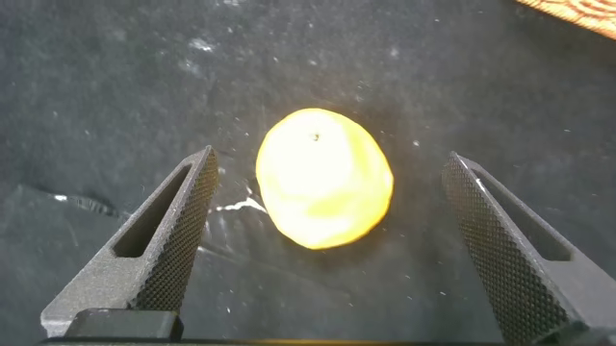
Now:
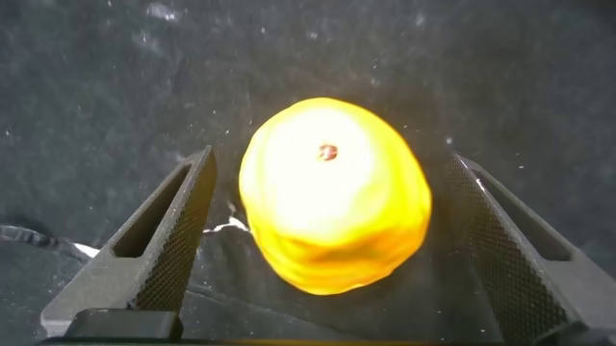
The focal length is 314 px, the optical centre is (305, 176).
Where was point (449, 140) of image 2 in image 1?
[416, 143]
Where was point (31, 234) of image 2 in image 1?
[101, 206]
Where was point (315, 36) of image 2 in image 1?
[314, 63]
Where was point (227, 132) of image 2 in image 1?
[246, 134]
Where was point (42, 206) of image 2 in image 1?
[109, 186]
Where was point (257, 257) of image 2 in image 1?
[267, 228]
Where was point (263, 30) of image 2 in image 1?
[275, 59]
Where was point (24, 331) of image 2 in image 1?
hidden
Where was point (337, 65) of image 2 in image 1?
[330, 85]
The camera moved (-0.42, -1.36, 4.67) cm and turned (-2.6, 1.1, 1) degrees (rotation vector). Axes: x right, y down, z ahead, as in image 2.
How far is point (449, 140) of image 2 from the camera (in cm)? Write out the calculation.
In image 1: (416, 143)
Lens distortion: small
Corrected for the turn = (416, 143) rotated by (2.6, -1.1, -1) degrees = (409, 127)
Disparity in x = 409 - 449 = -40 px
Pixels from centre = 409 - 305 = 104 px
Depth = (focal length · move right - pixels from centre · move ahead) / disparity = (314 · (-0.42) - 104 · 4.67) / (-40) = (-131.88 - 485.68) / (-40) = -617.56 / (-40) = 15.4 cm
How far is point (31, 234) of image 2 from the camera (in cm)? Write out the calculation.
In image 1: (101, 206)
Lens distortion: small
Corrected for the turn = (101, 206) rotated by (2.6, -1.1, -1) degrees = (94, 196)
Disparity in x = 94 - 31 = 63 px
Pixels from centre = 94 - 305 = -211 px
Depth = (focal length · move right - pixels from centre · move ahead) / disparity = (314 · (-0.42) - (-211) · 4.67) / 63 = (-131.88 - (-985.37)) / 63 = 853.49 / 63 = 13.5 cm
